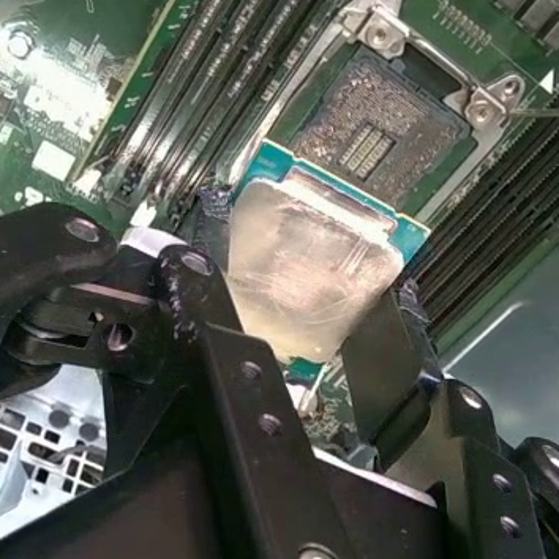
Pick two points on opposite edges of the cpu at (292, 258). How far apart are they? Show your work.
Physical span ≈ 3.9 cm
Edge pixels: (229, 224), (372, 302)
Span in pixels = sqrt((372 - 229)^2 + (302 - 224)^2) = 163 px
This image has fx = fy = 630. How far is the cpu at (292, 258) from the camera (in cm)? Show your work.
Depth = focal length * physical span / span in pixels = 630 * 3.9 / 163 = 15.1 cm
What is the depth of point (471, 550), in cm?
7.8
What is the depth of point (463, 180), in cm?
23.8
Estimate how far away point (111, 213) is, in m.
0.248
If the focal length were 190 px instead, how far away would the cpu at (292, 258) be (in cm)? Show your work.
Depth = focal length * physical span / span in pixels = 190 * 3.9 / 163 = 4.5 cm
